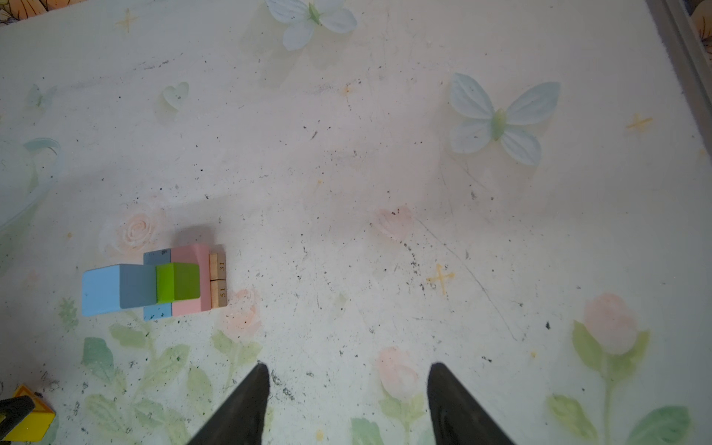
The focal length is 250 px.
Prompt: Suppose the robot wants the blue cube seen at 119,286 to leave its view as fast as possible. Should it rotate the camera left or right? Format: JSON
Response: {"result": "right"}

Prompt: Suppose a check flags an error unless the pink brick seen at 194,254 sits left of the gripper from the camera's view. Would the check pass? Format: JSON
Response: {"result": "yes"}

